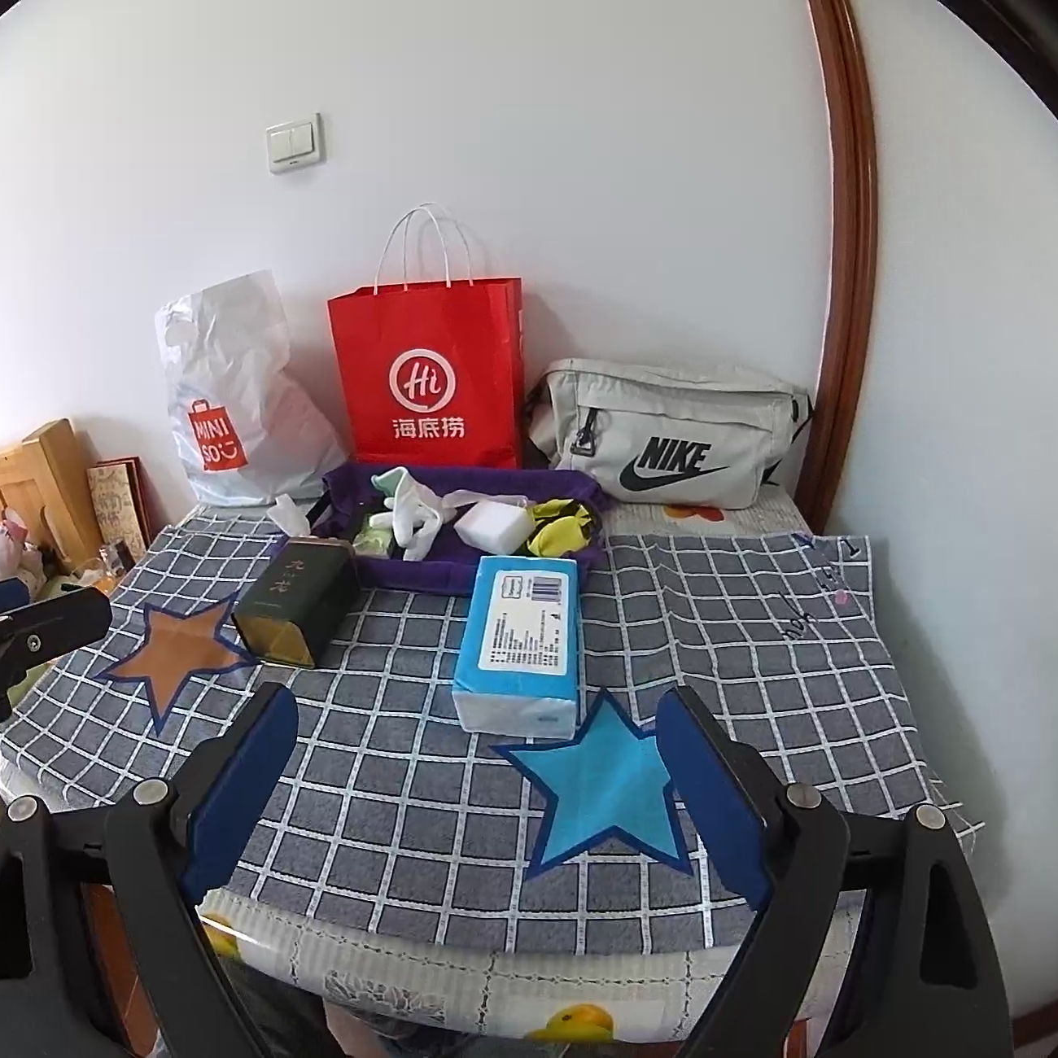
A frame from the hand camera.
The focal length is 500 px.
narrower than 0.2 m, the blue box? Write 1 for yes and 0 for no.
1
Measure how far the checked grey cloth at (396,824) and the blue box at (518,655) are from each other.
Somewhere around 0.156 m.
